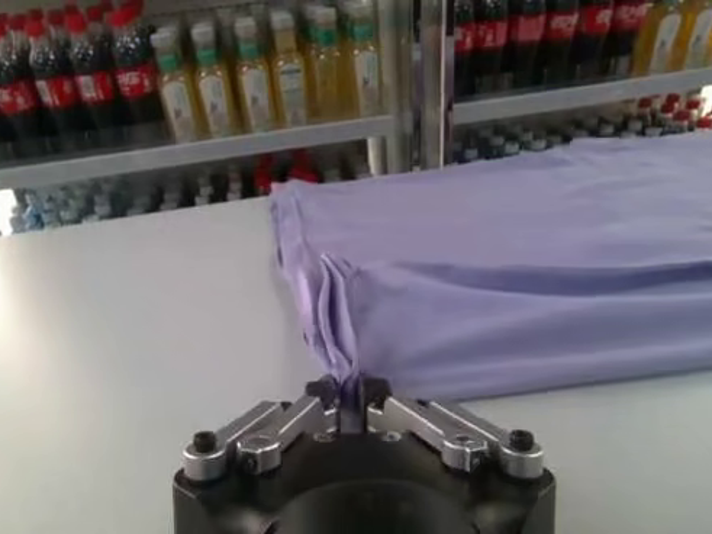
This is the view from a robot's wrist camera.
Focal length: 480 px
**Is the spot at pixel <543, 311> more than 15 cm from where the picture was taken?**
yes

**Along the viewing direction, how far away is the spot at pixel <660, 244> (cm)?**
32.9 cm

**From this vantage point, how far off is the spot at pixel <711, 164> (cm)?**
44.1 cm

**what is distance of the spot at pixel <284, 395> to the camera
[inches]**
10.0 in

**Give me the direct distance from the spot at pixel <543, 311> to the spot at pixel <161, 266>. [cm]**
26.3 cm

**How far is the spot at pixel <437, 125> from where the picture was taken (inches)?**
34.4 in

